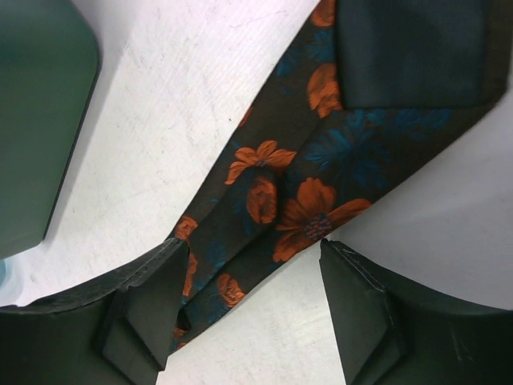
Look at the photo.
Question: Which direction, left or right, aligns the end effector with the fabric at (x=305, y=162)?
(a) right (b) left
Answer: (a) right

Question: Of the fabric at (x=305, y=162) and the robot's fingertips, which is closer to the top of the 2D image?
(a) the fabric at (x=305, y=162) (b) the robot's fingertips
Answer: (a) the fabric at (x=305, y=162)

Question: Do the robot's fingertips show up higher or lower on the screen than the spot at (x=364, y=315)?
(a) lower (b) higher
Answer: (b) higher

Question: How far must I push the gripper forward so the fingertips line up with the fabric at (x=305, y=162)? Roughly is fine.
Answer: 0.02 m.

